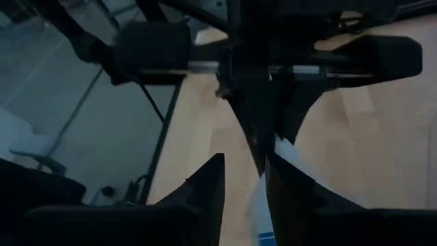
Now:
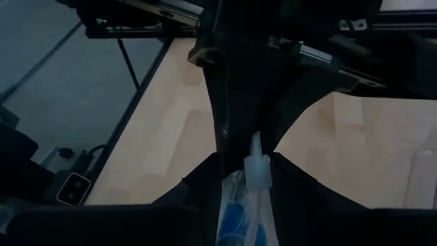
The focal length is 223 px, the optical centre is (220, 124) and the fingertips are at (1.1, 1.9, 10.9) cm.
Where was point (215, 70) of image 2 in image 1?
[236, 99]
